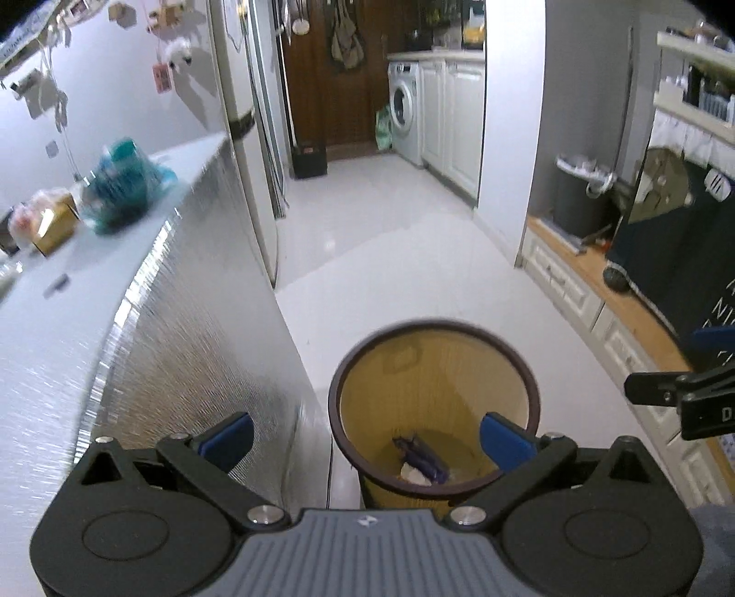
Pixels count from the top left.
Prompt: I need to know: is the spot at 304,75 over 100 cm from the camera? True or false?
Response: True.

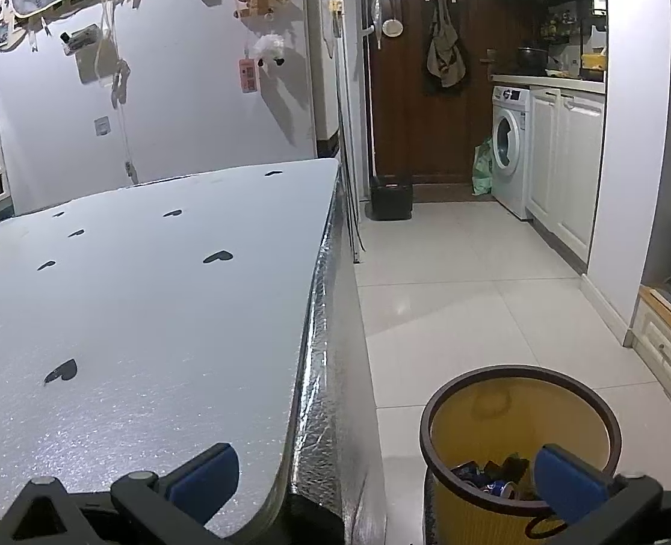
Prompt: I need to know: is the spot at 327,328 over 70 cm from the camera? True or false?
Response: False.

